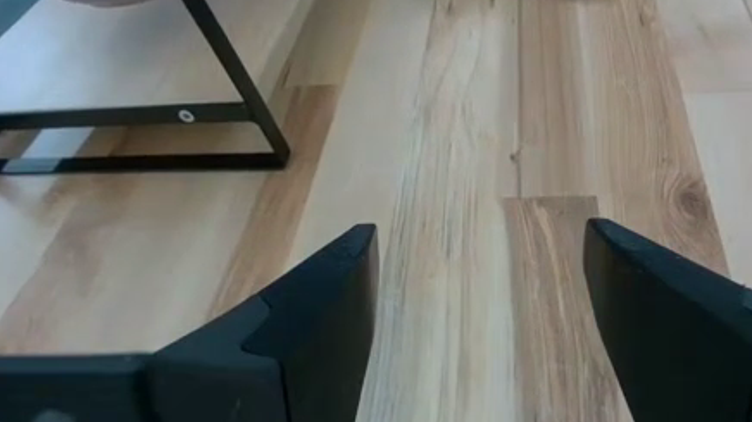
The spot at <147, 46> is 0.045 metres above the table.
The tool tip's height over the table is 0.104 metres.
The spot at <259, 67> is 0.046 metres above the table.
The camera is 0.197 metres above the table.
